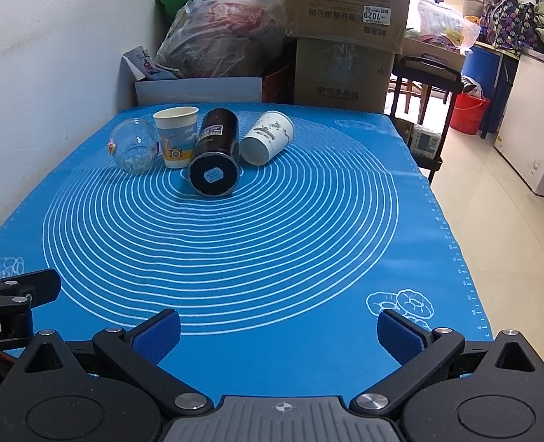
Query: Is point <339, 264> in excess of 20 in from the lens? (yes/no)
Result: no
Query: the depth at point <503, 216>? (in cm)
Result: ~115.5 cm
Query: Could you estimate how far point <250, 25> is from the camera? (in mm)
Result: ~674 mm
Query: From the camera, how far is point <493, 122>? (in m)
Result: ~1.834 m
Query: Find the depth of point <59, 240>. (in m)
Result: ~0.334 m
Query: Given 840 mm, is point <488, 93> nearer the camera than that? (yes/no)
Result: no
